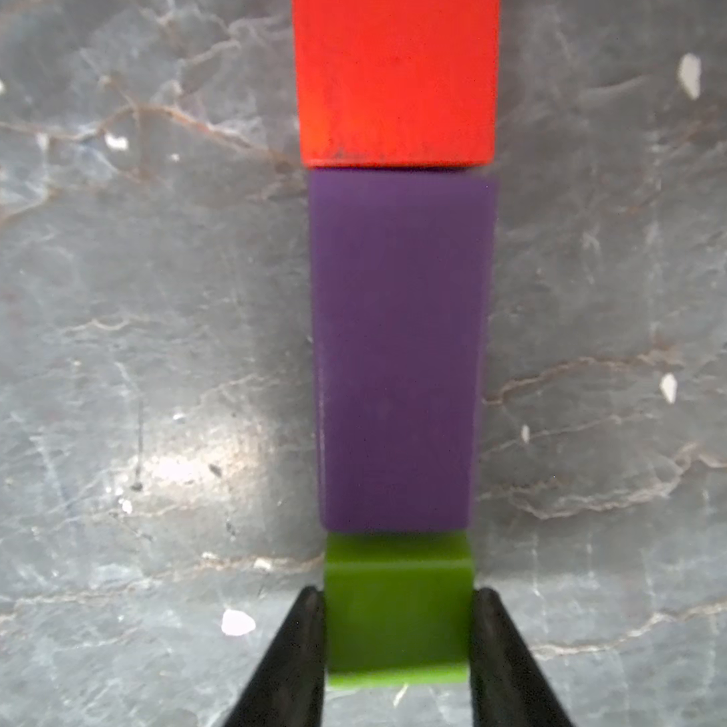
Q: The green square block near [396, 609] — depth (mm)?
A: ~86 mm
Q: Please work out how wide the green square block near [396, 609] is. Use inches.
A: ~1.1 in
